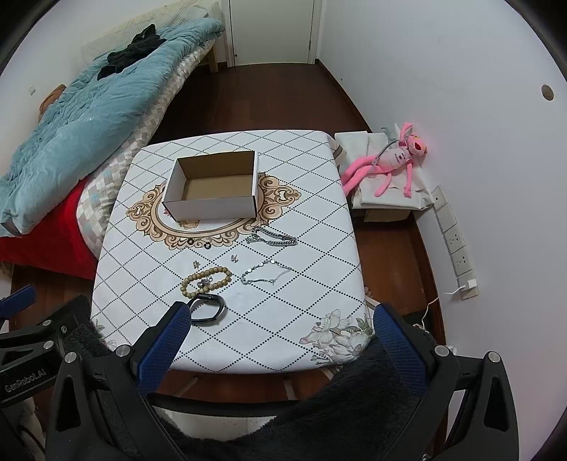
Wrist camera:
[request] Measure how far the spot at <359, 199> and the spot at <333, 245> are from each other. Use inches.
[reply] About 16.8 in.
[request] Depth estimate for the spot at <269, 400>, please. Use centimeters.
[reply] About 63.3 cm.
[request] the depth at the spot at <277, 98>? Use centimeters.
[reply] About 137.2 cm.
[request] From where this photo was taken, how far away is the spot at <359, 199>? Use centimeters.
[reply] About 75.4 cm.
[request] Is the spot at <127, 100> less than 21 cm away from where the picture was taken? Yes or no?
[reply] No.
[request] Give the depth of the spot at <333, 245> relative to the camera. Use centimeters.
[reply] About 40.4 cm.
